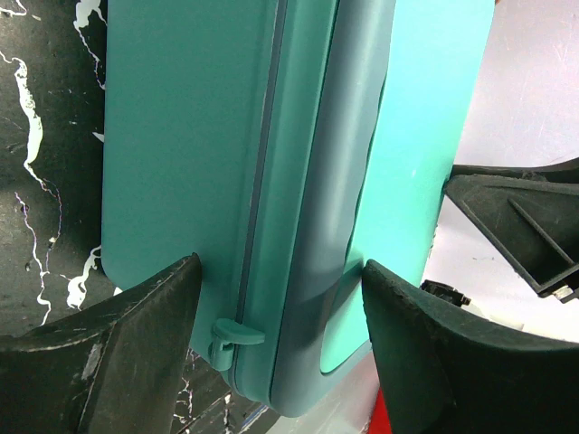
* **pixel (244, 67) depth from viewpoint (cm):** 11.4
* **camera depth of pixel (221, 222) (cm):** 13.1
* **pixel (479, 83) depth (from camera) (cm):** 71.7
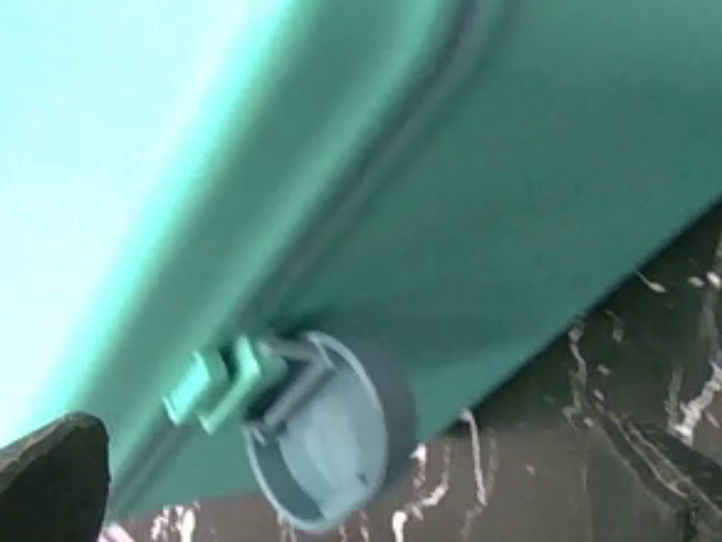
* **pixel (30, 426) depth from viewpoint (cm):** 20.2
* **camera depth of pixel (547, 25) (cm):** 14.6
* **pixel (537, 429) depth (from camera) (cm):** 29.5
